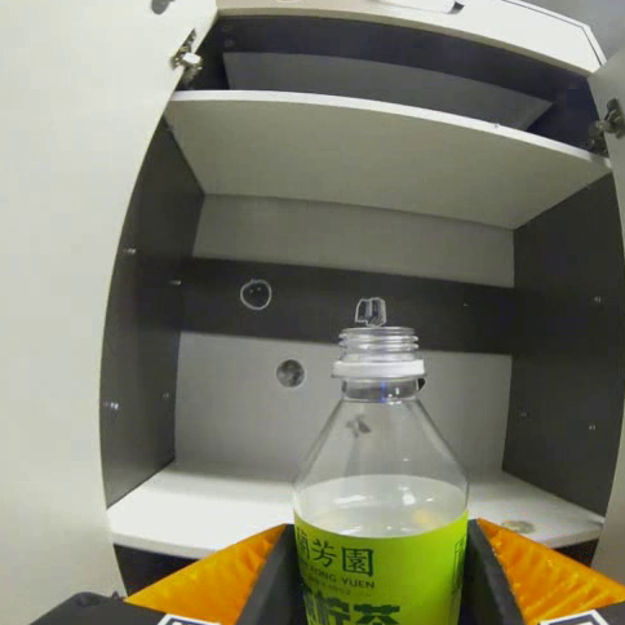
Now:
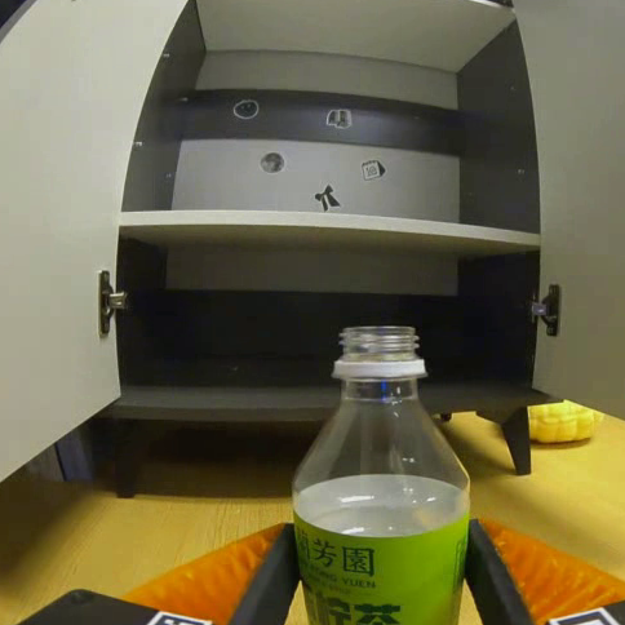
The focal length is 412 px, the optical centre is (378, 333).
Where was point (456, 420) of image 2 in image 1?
hidden
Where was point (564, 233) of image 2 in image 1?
out of view
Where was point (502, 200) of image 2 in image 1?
[565, 440]
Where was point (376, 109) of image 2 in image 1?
[416, 290]
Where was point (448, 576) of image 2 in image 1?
on the gripper
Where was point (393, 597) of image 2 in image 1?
moved
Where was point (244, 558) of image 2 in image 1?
on the gripper
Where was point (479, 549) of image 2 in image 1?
on the gripper
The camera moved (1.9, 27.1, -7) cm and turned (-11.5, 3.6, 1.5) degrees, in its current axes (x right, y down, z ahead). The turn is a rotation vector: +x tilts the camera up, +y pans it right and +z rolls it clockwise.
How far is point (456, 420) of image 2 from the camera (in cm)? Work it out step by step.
Same point in image 1: hidden, so can't triangulate
Depth by eye: about 70.8 cm
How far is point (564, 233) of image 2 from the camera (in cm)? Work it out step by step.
Same point in image 1: out of view, so can't triangulate
Depth by eye: about 40.2 cm
